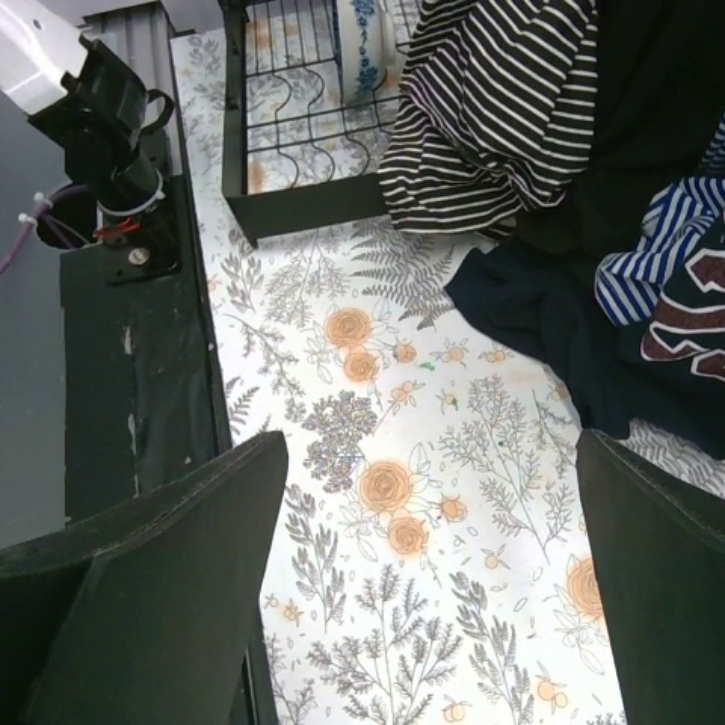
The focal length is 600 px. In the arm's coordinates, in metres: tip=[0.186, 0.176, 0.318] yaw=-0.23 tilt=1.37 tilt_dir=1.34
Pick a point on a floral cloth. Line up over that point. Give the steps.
Floral cloth: pixel (429, 595)
Going straight down, the gripper lands at: (441, 605)
Gap right in the image ≈ -0.009 m
Gap up in the image ≈ 0.006 m
Image right, in the arm's axes = (cos(yaw), sin(yaw)) = (cos(-0.23), sin(-0.23)) = (0.974, -0.228)
Image up, in the arm's axes = (-sin(yaw), cos(yaw)) = (0.228, 0.974)
Move = gap right * image right + gap up * image up = -0.009 * (0.974, -0.228) + 0.006 * (0.228, 0.974) = (-0.007, 0.008) m
Goal = tip + move = (0.186, 0.176) + (-0.007, 0.008) = (0.179, 0.184) m
Distance to move = sqrt((-0.007)^2 + 0.008^2) = 0.011 m
Lined up before moving (within 0.02 m)? 0.011 < 0.02, so yes
